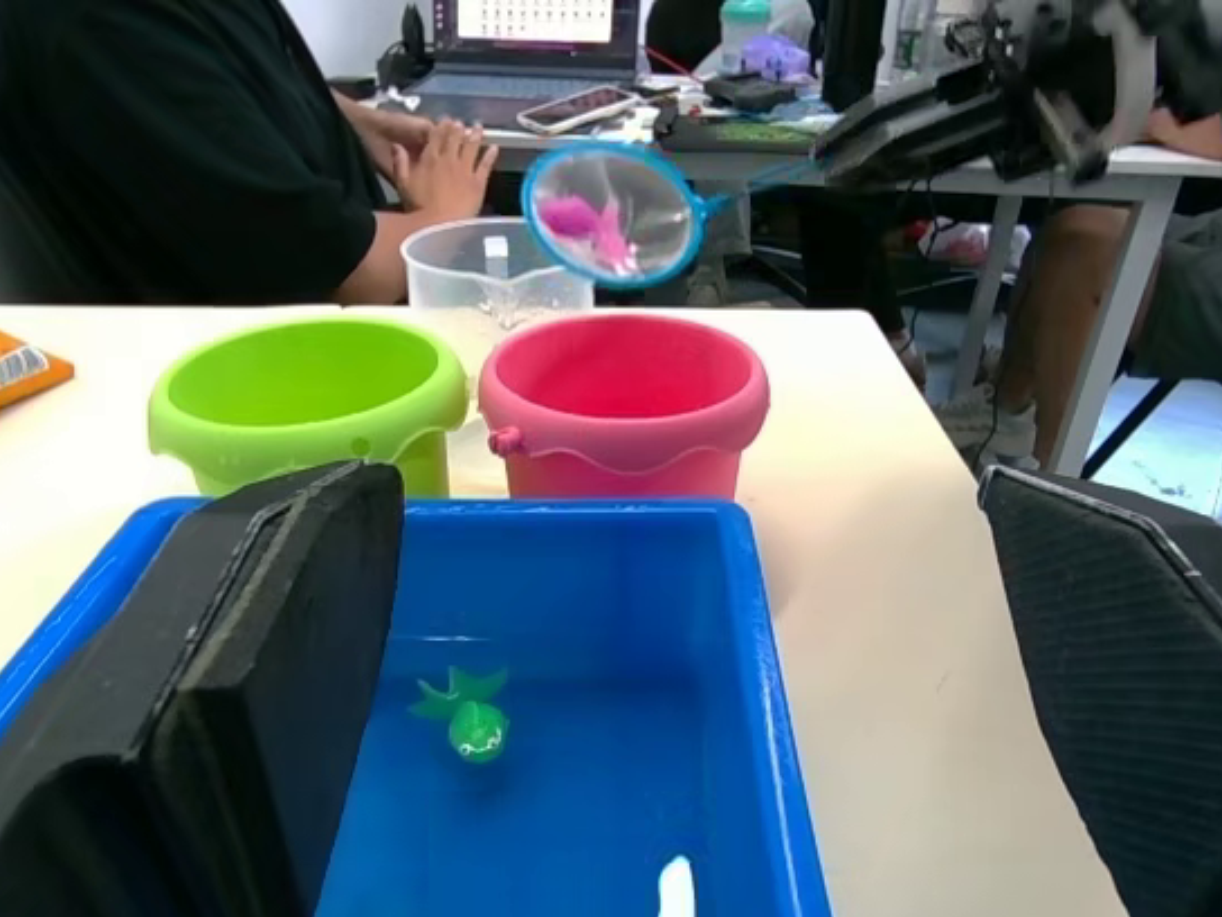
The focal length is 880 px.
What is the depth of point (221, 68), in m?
0.785
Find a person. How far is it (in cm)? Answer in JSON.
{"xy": [198, 135], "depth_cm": 77.5}
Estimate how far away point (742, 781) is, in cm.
21.4
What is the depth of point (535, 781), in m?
0.270
